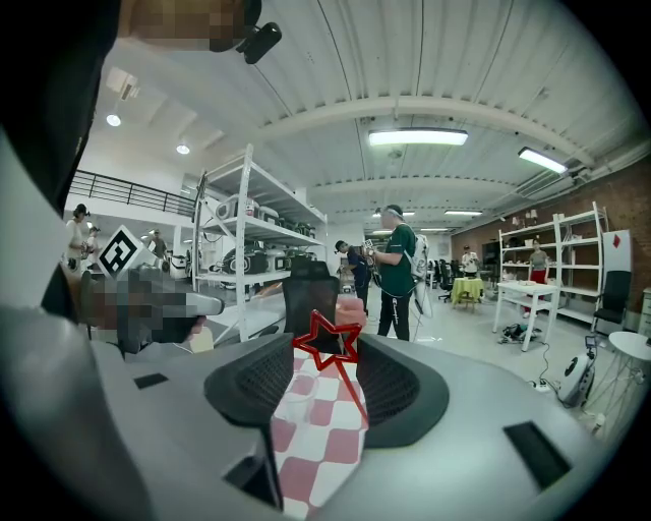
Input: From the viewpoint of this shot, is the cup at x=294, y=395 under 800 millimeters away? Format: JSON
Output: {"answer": true}
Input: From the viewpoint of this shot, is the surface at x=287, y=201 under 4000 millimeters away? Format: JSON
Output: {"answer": true}
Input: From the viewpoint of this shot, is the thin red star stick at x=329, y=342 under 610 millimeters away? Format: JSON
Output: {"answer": false}
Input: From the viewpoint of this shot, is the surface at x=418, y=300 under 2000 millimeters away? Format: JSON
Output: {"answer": true}
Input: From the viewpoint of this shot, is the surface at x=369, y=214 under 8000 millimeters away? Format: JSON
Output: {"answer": true}
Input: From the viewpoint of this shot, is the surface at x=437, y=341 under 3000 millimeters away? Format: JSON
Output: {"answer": true}
